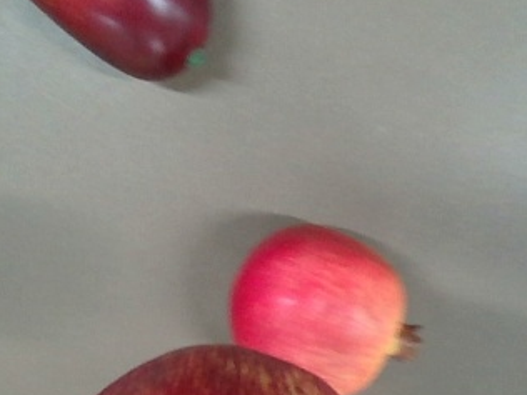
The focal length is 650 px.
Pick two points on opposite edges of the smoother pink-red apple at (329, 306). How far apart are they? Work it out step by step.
Real size ≈ 8.7 cm
Endpoints: (244, 264), (414, 348)
Apparent size = √((414 - 244)² + (348 - 264)²) = 190 px
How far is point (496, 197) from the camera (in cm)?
31.7
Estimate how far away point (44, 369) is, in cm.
34.5
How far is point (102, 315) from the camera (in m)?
0.337
